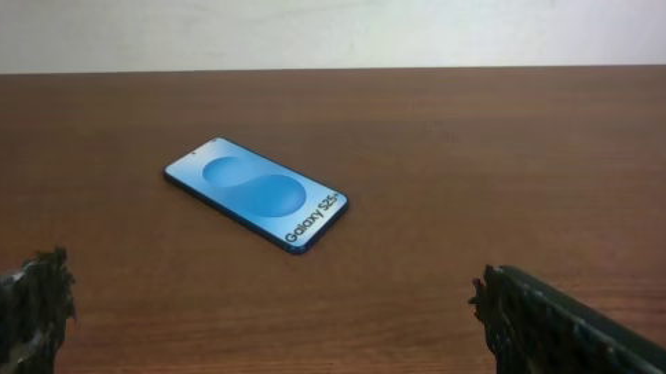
1. How far must I push the gripper forward so the fingertips line up with the phone?
approximately 23.5 centimeters
